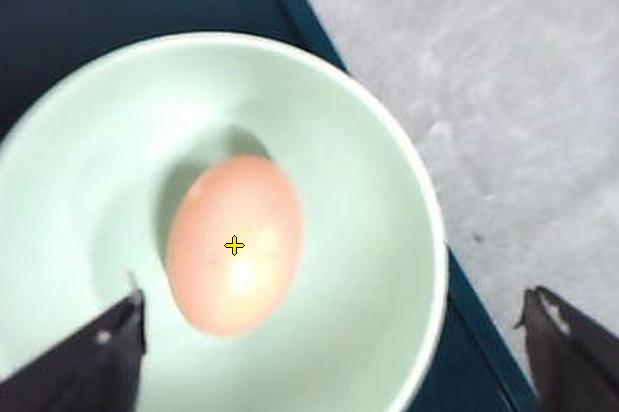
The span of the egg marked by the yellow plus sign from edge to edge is 44 mm.
